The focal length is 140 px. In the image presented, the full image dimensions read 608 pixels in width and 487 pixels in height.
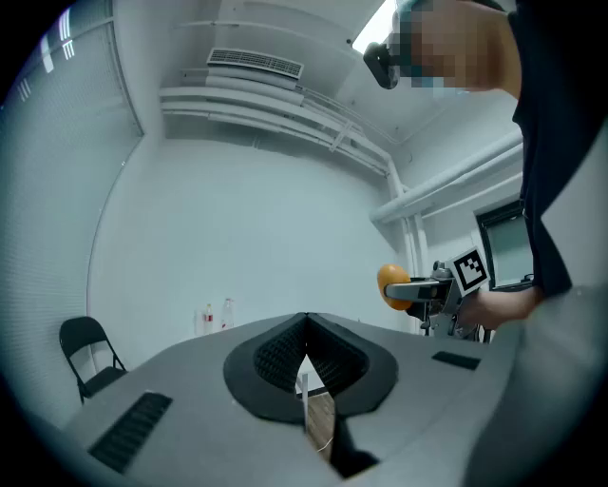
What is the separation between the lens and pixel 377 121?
1650 millimetres

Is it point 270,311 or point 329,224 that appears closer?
point 270,311

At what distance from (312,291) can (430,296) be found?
4.070 feet

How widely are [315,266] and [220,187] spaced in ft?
4.091

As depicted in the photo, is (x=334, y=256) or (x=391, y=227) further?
(x=391, y=227)

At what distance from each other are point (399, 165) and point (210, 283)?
2827 millimetres

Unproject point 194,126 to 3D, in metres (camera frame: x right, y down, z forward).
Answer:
(-1.423, -1.502, 1.263)

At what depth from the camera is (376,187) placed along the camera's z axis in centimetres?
226.5

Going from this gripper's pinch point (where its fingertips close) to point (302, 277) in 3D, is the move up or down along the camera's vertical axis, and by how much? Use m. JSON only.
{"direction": "down", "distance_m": 0.275}

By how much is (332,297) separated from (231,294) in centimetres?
98.1

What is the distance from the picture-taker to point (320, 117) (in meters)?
1.277

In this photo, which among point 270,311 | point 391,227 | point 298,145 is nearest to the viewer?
point 270,311

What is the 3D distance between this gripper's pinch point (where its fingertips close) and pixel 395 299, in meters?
0.197

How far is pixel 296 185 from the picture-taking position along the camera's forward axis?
1.606 meters

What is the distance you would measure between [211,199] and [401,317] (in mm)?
2767

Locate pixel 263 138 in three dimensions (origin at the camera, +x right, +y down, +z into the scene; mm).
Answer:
(-541, -1385, 1607)

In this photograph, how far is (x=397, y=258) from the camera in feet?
6.642

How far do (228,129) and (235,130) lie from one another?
8.9 centimetres

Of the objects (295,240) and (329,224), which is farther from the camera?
(329,224)

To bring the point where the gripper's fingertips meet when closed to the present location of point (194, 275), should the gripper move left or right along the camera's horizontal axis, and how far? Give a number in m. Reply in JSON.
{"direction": "left", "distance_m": 0.913}

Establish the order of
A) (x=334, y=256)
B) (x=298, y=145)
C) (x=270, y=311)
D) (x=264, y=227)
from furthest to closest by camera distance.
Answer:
1. (x=298, y=145)
2. (x=334, y=256)
3. (x=264, y=227)
4. (x=270, y=311)

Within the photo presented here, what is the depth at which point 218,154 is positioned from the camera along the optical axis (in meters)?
1.322

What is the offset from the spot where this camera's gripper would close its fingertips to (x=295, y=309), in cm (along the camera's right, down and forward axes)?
(-8.8, 56.0, 114.2)

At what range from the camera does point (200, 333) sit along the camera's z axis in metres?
0.848

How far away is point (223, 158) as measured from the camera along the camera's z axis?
4.378ft

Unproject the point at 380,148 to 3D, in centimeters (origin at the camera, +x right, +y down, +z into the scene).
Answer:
(102.2, -127.5, 159.7)

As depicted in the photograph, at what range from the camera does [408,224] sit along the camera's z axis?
1711mm
